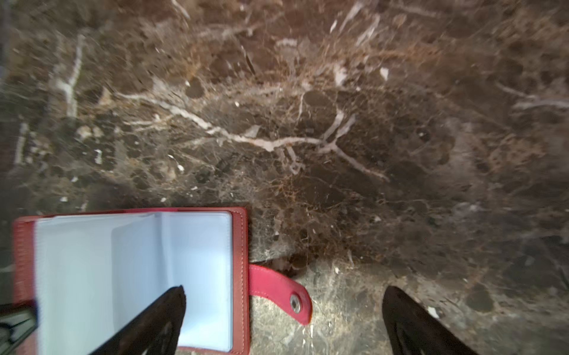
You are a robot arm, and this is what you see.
* **fingers to the red card holder near (255, 280) forward along the tool axis:** 3.9cm
* **the red card holder near (255, 280) lateral displacement relative to the gripper:** Left: 2.0cm
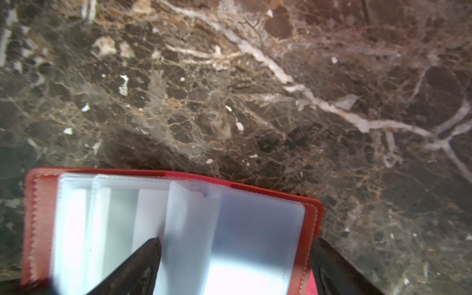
* **the red card holder near (40, 200) lateral displacement relative to the gripper:** Left: 9.1cm
